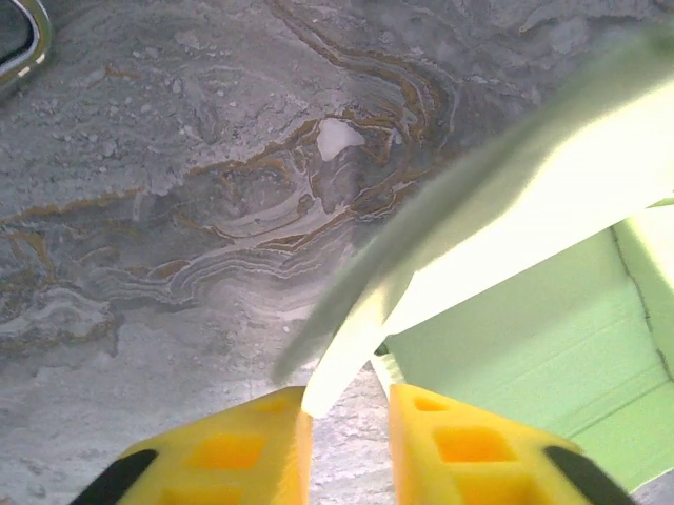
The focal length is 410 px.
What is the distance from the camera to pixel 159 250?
0.578 ft

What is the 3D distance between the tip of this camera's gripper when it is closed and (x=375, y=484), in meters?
0.128

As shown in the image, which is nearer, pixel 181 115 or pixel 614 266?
pixel 181 115

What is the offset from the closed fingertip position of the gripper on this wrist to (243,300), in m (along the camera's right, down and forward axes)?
(-0.045, -0.014, 0.090)

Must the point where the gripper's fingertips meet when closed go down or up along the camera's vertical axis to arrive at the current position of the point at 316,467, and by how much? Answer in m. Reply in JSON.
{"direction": "down", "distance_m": 0.065}

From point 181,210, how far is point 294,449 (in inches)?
5.39

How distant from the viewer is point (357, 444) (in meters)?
0.194

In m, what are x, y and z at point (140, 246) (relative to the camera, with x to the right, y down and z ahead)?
(-0.086, -0.003, 0.175)

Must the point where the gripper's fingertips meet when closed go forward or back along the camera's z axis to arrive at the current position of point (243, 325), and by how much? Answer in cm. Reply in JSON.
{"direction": "forward", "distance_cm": 9.0}

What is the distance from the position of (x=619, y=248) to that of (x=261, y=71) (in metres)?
0.196

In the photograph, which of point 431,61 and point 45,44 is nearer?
point 45,44

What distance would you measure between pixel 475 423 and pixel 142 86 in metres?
0.179

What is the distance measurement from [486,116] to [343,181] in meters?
0.079

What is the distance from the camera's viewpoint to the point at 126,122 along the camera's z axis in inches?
6.79

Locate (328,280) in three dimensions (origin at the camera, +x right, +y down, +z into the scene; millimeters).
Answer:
(-6, 12, 189)

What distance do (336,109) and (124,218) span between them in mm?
104

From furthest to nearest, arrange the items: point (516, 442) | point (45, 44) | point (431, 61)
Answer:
point (431, 61), point (45, 44), point (516, 442)

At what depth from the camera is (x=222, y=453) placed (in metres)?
0.071

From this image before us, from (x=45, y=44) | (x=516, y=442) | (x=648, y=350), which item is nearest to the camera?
(x=516, y=442)

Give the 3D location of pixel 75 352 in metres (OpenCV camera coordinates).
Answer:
(-0.112, 0.042, 0.171)

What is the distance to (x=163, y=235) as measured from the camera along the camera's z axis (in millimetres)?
176

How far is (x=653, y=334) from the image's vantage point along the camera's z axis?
0.215 metres

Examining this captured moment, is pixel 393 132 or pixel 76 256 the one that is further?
pixel 393 132

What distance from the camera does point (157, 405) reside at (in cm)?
17.7

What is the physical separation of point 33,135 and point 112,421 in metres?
0.123

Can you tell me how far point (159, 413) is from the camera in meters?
0.177

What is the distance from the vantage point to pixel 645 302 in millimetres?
212
